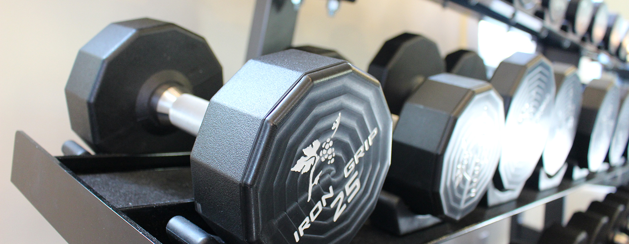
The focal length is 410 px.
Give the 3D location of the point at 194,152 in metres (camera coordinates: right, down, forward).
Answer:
(-0.10, 0.03, 0.35)

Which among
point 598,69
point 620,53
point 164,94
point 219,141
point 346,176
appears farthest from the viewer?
point 598,69

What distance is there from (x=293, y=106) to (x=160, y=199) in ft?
0.78

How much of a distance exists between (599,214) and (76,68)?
1.41 metres

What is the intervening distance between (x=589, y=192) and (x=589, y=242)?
1.70 meters

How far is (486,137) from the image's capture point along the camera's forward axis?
569mm

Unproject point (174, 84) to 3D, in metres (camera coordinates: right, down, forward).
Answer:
(-0.20, -0.05, 0.58)

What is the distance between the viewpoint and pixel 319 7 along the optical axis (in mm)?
1016

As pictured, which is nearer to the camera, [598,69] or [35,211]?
[35,211]

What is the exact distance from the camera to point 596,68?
7.16 feet

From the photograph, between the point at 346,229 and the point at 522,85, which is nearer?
the point at 346,229

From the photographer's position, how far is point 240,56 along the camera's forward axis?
867mm

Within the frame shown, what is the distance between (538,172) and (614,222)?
0.64 metres

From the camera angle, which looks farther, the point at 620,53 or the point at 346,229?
the point at 620,53

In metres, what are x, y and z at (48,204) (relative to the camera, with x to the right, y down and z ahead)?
(-0.27, 0.08, 0.42)

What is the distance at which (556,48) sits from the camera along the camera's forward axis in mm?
1561

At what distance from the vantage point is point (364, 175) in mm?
417

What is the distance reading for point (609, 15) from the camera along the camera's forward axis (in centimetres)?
153

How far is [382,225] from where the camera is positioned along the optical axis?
0.58 metres

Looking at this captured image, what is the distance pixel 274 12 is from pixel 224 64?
0.76 ft

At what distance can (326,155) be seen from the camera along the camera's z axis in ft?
1.20

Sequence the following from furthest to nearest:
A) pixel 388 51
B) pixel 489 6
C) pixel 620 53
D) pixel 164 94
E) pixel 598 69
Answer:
1. pixel 598 69
2. pixel 620 53
3. pixel 489 6
4. pixel 388 51
5. pixel 164 94

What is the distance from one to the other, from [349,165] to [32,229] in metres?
0.54
